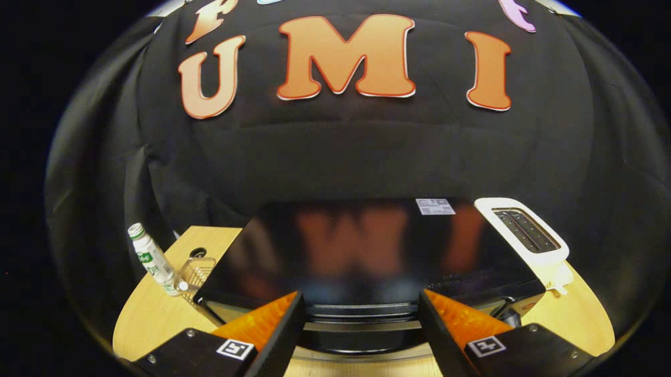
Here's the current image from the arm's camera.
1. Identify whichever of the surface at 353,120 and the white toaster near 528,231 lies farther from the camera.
The surface at 353,120 sits farther back.
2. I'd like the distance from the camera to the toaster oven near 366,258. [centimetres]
The camera is 18.4 centimetres from the toaster oven near 366,258.
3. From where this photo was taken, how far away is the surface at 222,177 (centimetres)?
Approximately 64.5 centimetres.
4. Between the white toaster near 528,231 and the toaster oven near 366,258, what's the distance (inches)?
Best guess: 10.6 inches.
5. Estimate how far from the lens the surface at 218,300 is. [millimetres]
The surface at 218,300 sits about 138 millimetres away.
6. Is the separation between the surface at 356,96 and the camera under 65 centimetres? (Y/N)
Y.
